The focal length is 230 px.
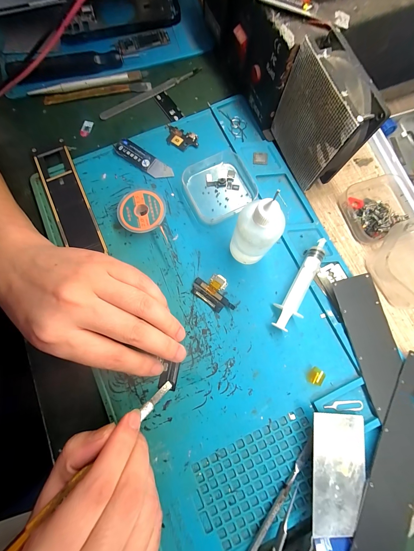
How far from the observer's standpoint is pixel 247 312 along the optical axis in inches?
8.25

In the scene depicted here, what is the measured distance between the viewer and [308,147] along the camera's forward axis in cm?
19.9

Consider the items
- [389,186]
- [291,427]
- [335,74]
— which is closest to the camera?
[335,74]

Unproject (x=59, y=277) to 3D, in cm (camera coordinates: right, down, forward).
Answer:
(-10.0, 0.1, 15.4)

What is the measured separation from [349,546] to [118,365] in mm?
212

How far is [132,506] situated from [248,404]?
0.10 m

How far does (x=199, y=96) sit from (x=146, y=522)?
0.38 metres

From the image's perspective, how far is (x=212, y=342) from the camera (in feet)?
0.67

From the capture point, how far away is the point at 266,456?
0.606 ft

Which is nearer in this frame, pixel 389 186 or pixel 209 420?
pixel 209 420

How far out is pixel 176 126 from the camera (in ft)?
0.81

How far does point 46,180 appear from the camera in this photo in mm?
234

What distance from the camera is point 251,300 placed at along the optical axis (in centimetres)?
21.2

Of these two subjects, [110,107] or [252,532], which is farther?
[110,107]

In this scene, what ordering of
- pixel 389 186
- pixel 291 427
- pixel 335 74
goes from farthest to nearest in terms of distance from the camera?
pixel 389 186
pixel 291 427
pixel 335 74

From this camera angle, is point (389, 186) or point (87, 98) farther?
point (87, 98)

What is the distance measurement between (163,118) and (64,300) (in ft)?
0.73

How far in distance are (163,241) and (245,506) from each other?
23.1cm

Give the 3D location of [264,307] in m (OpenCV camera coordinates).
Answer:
(0.053, 0.030, 0.210)

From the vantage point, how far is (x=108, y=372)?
0.20m

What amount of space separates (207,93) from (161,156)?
101mm

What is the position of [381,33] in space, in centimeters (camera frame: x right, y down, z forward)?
(14.1, -19.6, 18.4)

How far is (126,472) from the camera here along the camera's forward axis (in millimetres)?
141
